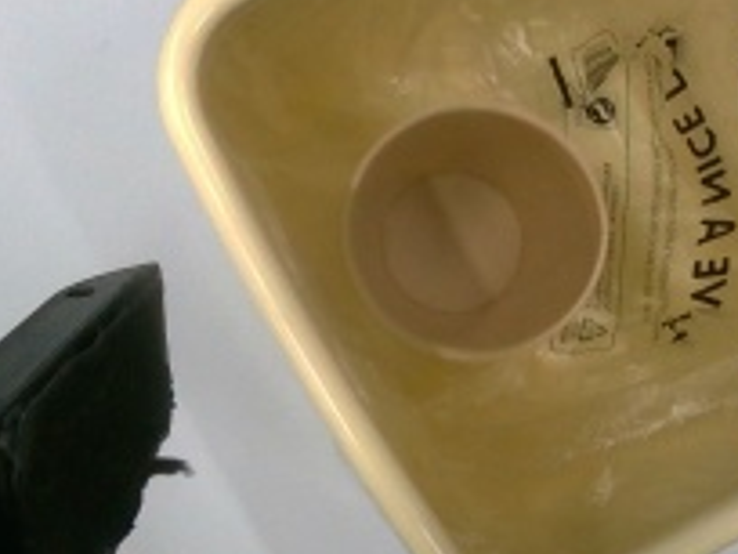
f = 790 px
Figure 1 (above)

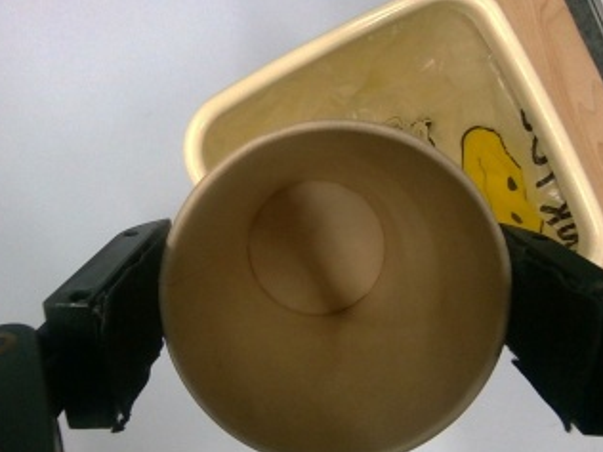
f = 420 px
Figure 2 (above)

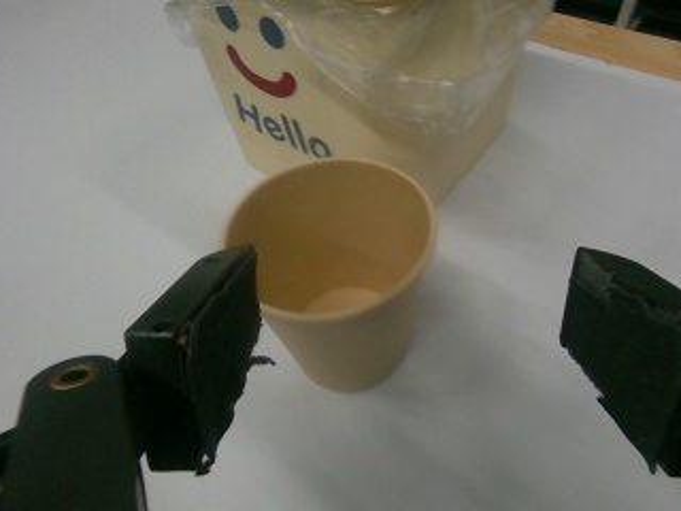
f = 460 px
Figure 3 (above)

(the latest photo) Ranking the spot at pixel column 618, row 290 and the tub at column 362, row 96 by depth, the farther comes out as the tub at column 362, row 96.
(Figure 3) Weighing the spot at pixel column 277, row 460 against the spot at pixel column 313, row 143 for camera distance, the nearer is the spot at pixel column 277, row 460.
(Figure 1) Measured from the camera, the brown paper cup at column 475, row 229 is 0.295 metres away.
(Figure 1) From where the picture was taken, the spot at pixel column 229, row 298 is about 0.306 metres away.
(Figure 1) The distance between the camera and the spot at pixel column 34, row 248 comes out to 0.303 metres.
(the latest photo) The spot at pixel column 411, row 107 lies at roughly 0.179 metres from the camera.
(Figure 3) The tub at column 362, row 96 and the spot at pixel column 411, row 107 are 0.020 metres apart.
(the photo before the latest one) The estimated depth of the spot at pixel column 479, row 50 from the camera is 0.204 metres.
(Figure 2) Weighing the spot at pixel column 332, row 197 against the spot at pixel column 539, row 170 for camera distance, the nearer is the spot at pixel column 332, row 197.
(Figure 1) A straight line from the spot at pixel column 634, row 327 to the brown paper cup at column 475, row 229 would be 0.071 metres long.
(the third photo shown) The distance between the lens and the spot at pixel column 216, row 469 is 0.193 metres.
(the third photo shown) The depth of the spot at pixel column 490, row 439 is 0.187 metres.
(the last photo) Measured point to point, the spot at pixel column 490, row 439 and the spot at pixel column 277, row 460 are 0.088 metres apart.
